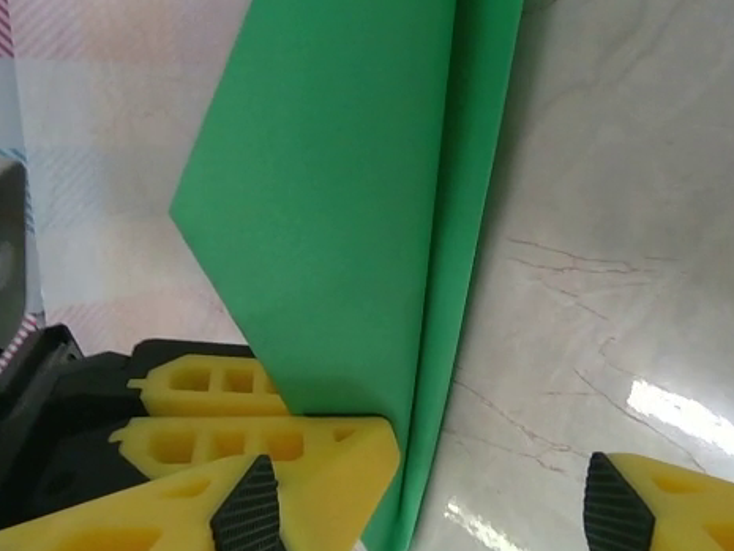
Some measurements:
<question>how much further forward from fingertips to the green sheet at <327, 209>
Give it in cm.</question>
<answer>4.4</answer>
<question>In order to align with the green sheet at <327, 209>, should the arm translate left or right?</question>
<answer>left</answer>
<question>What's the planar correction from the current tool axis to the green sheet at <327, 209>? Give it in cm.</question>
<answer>left: 2.0 / up: 2.6</answer>
